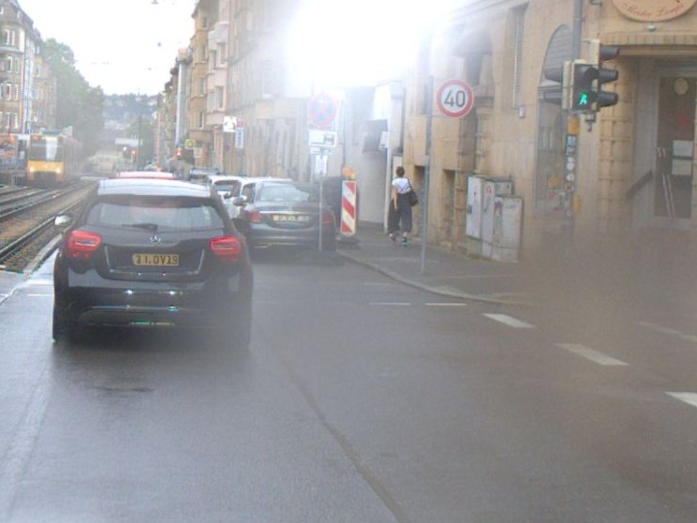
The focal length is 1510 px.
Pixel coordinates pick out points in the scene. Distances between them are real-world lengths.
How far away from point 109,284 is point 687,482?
590cm

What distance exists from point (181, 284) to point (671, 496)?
5.68 meters

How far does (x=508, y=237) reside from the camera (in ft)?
86.4

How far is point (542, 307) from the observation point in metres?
18.1

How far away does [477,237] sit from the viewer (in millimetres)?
28428

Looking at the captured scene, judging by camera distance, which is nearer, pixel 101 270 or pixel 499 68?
pixel 101 270

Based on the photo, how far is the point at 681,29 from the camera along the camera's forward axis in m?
21.0

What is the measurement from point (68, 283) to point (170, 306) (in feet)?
2.92

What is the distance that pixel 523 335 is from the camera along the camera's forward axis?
14.7 metres

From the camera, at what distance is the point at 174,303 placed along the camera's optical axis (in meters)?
12.6

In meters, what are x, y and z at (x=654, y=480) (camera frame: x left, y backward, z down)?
(-1.55, -8.03, 1.06)

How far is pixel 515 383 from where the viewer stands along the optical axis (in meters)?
11.7

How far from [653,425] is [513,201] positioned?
16587mm

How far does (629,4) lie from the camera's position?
21524 millimetres

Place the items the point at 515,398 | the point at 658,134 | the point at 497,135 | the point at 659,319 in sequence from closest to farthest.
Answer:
the point at 515,398 < the point at 659,319 < the point at 658,134 < the point at 497,135

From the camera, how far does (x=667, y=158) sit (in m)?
22.4

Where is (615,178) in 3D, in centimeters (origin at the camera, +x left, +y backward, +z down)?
(-379, -2208, -114)

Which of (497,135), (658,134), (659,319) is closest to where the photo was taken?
(659,319)

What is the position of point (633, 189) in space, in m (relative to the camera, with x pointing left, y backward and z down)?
(-4.11, -22.43, -1.00)

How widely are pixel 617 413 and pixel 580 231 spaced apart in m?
13.1

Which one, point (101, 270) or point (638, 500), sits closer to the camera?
point (638, 500)

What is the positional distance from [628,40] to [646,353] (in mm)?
8787
